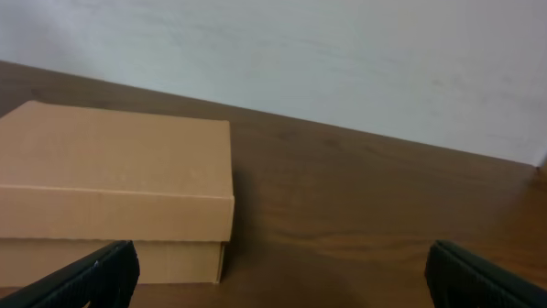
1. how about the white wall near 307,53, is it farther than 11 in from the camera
Yes.
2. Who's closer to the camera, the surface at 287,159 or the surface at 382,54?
The surface at 287,159.
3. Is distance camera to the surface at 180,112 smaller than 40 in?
Yes.
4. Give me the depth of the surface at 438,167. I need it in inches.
21.5 in.
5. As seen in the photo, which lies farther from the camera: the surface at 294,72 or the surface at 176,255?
The surface at 294,72.
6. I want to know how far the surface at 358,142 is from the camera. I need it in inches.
22.7 in.
